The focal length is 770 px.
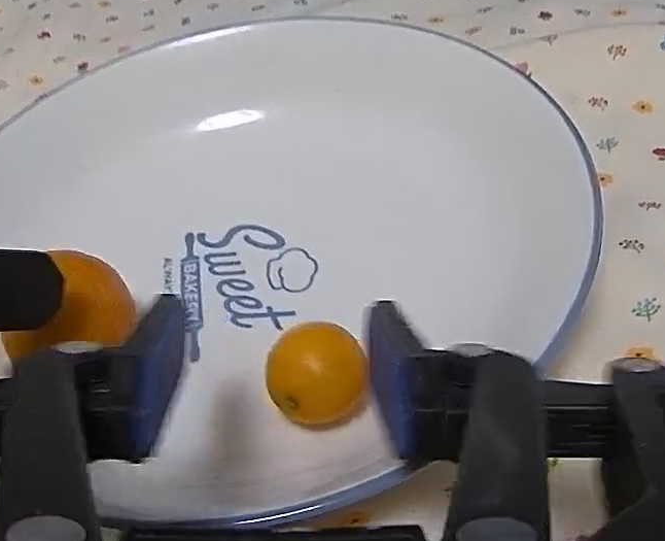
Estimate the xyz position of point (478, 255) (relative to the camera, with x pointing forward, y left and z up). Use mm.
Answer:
(222, -42, 4)

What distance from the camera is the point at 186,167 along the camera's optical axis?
10.97 inches

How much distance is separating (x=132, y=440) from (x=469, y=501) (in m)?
0.047

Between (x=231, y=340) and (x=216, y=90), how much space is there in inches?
4.31

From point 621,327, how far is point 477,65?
0.343ft

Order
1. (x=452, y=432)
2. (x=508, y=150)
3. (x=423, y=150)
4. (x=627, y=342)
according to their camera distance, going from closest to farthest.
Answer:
(x=452, y=432) → (x=627, y=342) → (x=508, y=150) → (x=423, y=150)

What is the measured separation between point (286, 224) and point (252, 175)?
0.028 meters

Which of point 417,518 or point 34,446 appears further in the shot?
point 417,518

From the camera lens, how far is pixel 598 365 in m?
0.187

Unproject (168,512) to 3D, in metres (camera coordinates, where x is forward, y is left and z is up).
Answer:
(0.150, 0.032, -0.050)

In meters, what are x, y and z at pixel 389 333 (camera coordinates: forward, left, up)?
(0.121, -0.009, -0.010)

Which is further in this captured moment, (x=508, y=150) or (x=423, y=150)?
(x=423, y=150)

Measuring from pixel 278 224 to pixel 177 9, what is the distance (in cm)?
21.0

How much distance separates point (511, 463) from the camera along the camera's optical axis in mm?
75

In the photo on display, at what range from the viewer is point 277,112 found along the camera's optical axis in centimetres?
28.2

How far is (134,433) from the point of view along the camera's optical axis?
3.79 inches

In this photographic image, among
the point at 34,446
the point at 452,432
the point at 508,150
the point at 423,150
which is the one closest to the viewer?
the point at 34,446

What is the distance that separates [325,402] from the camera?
18.8 centimetres

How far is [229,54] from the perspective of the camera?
287mm

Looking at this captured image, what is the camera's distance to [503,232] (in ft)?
0.719

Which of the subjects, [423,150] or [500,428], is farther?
[423,150]

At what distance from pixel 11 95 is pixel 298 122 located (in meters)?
0.171

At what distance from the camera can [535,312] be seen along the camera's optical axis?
18.2 centimetres
